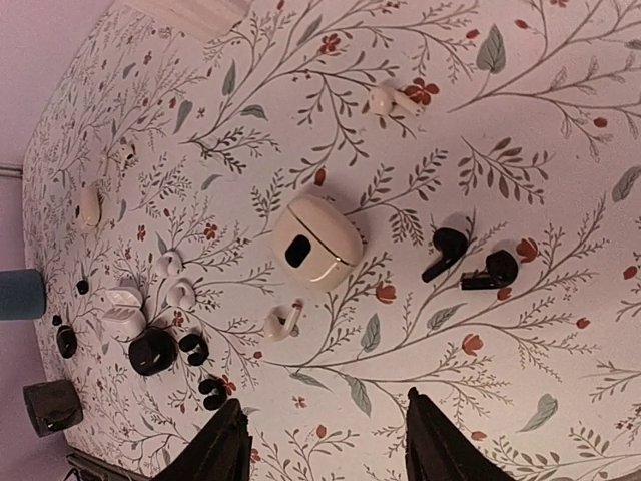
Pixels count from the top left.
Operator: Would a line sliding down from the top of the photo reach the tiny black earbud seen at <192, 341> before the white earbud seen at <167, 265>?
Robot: No
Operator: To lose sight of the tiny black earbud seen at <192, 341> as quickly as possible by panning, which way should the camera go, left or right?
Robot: Right
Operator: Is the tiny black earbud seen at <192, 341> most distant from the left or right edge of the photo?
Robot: Right
